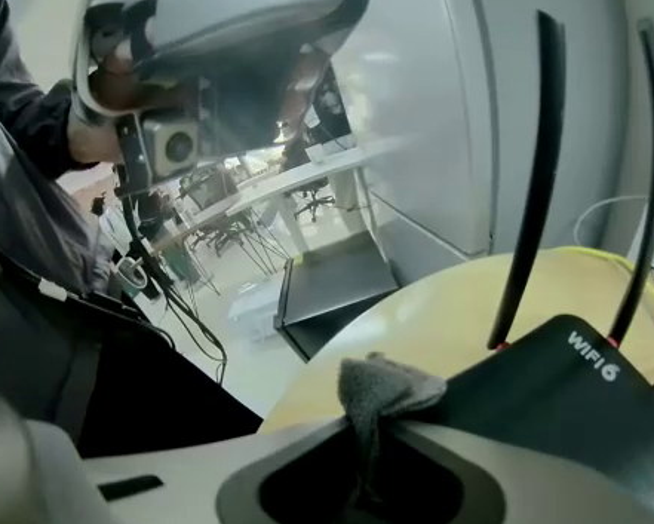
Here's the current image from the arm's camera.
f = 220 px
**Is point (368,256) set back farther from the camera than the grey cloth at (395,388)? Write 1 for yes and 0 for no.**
1

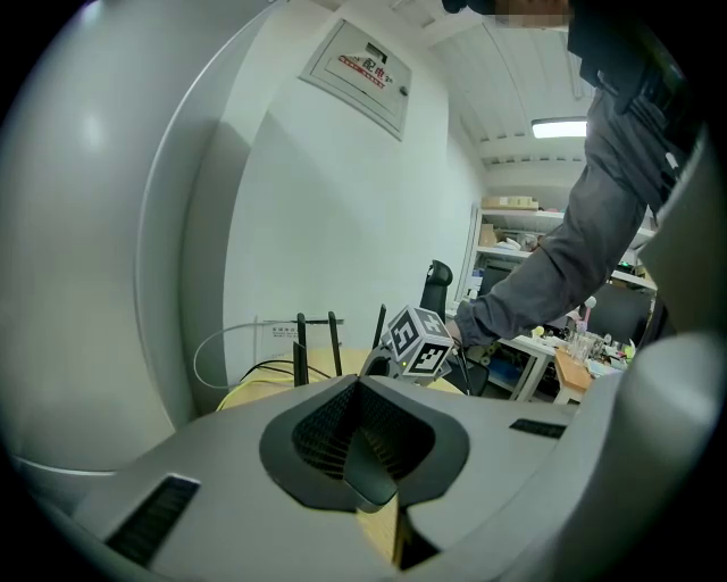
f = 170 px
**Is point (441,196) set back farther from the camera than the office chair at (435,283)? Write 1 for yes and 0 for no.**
0

